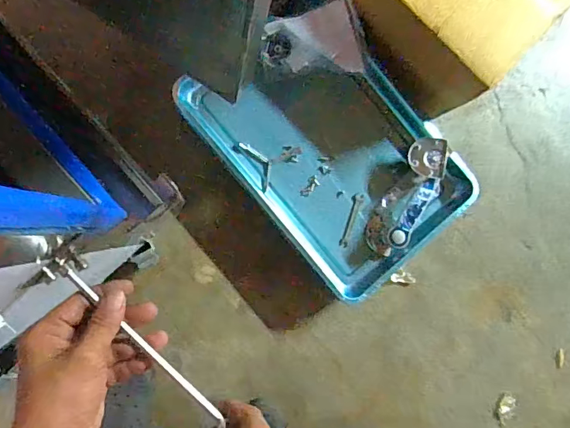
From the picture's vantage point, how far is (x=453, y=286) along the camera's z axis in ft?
3.592

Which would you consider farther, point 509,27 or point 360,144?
point 360,144

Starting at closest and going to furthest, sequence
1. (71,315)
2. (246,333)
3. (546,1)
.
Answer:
(71,315) < (546,1) < (246,333)

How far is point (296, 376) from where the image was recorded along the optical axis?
40.45 inches

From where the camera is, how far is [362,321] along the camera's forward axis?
1.055m

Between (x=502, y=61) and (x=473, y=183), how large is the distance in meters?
0.245

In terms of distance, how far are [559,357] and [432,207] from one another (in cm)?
47.6

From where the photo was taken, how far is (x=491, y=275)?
109.5 centimetres

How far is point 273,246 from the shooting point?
100.9 cm

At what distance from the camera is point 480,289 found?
3.592ft

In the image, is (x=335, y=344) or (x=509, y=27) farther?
(x=335, y=344)

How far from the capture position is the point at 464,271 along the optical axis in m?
1.086

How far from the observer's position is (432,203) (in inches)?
38.54

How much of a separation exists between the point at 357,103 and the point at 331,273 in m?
0.367

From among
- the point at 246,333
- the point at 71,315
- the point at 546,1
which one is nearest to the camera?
the point at 71,315

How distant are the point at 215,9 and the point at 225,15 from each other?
0.022 m

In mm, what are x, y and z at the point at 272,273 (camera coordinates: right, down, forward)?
(-29, 131, 1012)

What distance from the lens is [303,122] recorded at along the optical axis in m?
0.985

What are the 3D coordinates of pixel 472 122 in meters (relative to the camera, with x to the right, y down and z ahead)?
(0.425, -0.207, 1.069)

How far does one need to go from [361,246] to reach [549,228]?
0.478 m

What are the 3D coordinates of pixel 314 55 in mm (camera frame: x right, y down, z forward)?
(61, -330, 967)

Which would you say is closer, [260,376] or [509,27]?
[509,27]

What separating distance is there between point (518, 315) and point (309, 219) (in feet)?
1.798
